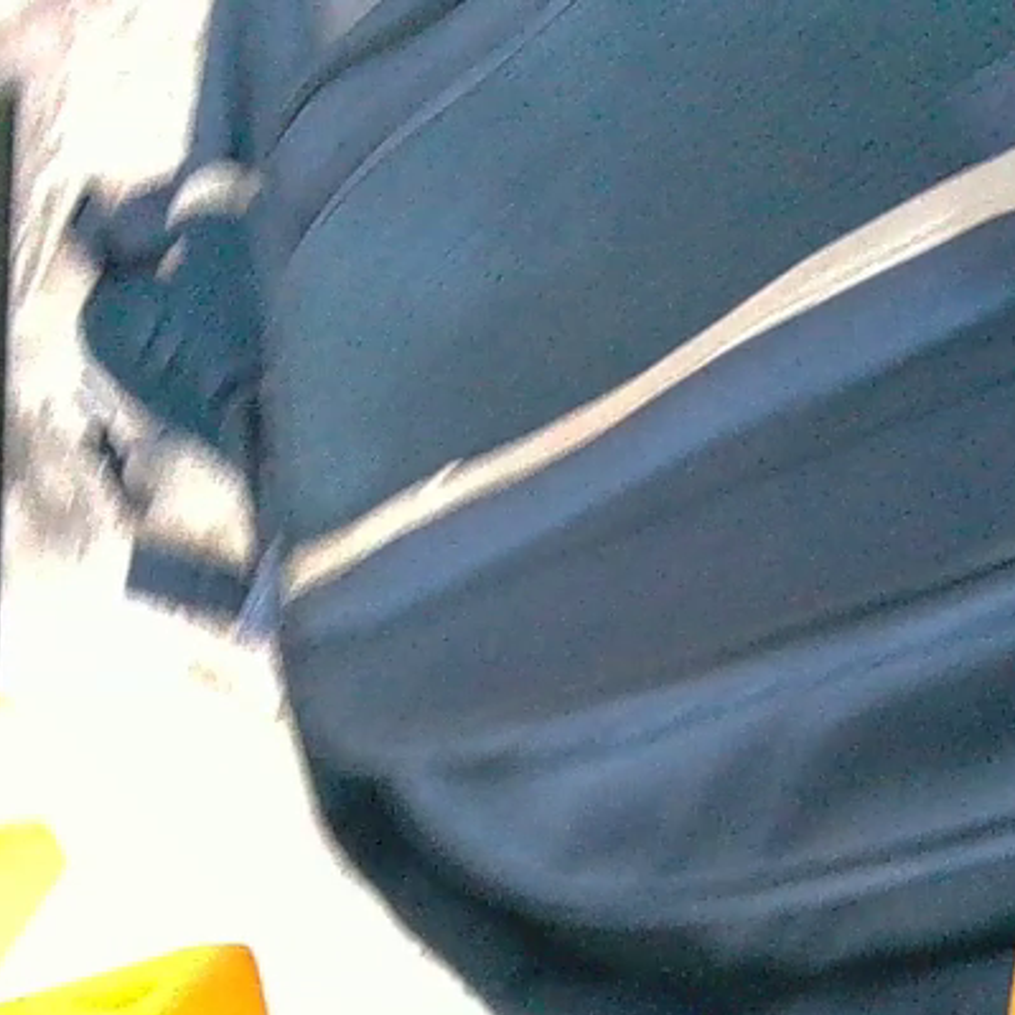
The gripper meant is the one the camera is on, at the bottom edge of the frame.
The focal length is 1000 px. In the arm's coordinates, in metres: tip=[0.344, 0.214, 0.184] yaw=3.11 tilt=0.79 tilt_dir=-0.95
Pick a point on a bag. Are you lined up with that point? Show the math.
Bag: pixel (848, 482)
Going straight down, the gripper lands at: (923, 883)
Error right in the image ≈ -0.007 m
Error up in the image ≈ 0.071 m
Image right, in the arm's axes = (cos(yaw), sin(yaw)) = (cos(3.11), sin(3.11)) = (-1.000, 0.032)
Image up, in the arm's axes = (-sin(yaw), cos(yaw)) = (-0.032, -1.000)
Move = error right · image right + error up · image up = -0.007 · (-1.000, 0.032) + 0.071 · (-0.032, -1.000) = (0.005, -0.071) m
Goal = tip + move = (0.344, 0.214) + (0.005, -0.071) = (0.349, 0.143) m
Distance to move = √(0.005² + (-0.071)²) = 0.071 m
Lined up (within 0.02 m)? 0.071 ≥ 0.02, so no
